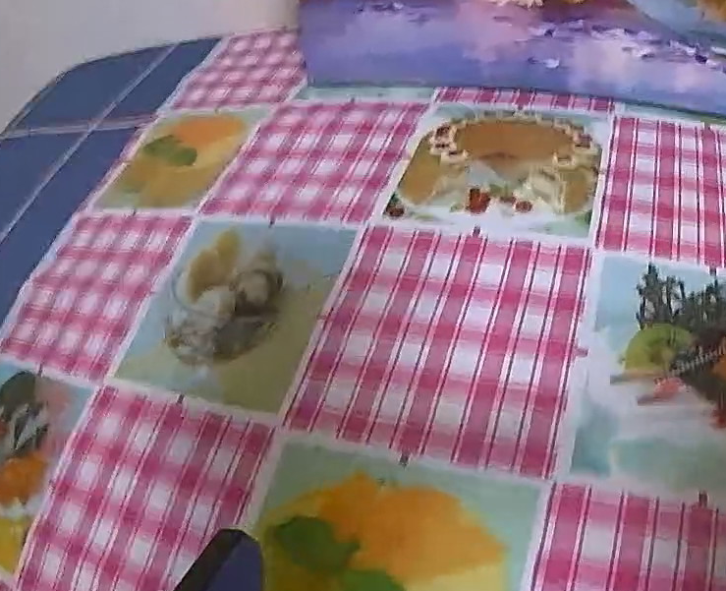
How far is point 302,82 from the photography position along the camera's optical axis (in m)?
0.48

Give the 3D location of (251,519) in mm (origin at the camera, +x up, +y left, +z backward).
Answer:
(-95, 51, -247)

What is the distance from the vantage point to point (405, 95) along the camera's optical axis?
421 mm

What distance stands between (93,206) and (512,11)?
0.34 metres

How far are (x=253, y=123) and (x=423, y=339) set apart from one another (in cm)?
25.4

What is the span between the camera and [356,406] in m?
0.27

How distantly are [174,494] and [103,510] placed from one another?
1.75 inches

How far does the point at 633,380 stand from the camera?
0.24 metres

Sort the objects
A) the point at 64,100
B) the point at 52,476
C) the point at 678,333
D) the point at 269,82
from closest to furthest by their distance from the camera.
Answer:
the point at 678,333 → the point at 52,476 → the point at 269,82 → the point at 64,100

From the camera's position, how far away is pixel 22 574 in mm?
258

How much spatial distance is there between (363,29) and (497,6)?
10.1 centimetres

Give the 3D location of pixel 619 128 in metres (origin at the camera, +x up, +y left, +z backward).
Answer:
(0.110, -0.156, -0.346)

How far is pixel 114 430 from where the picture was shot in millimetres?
299

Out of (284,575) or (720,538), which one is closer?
(720,538)

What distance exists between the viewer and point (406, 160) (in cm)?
36.9

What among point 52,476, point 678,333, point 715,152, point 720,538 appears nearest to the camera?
point 720,538

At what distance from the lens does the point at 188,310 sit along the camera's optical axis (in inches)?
13.32

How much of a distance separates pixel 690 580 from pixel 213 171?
38.3 cm

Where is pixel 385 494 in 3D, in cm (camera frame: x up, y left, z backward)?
(-8.1, -0.8, -23.8)

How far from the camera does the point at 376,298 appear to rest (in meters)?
0.31

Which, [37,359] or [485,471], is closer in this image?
[485,471]

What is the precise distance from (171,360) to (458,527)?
7.10 inches

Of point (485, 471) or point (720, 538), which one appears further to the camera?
point (485, 471)
